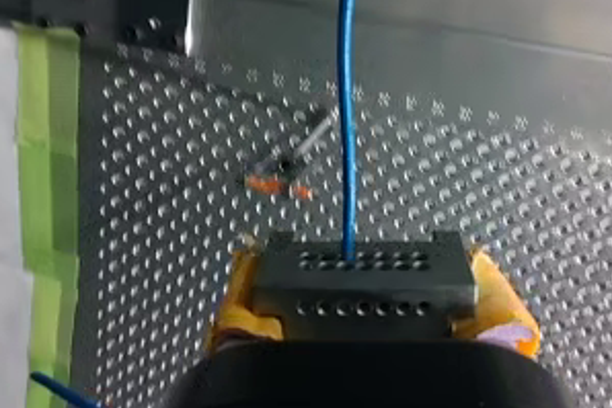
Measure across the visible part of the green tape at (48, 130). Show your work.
Actual size: about 4.9 cm
Opposite edges: (21, 205), (77, 205)
Apparent size = 77 - 21 = 56 px
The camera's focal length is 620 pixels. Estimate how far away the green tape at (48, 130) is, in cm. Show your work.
Depth = focal length * actual size / apparent size = 620 * 4.9 / 56 = 54.2 cm
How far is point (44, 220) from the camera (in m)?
0.523
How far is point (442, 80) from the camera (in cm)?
44.3
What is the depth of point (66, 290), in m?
0.543
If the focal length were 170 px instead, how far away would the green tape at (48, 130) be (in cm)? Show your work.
Depth = focal length * actual size / apparent size = 170 * 4.9 / 56 = 14.9 cm
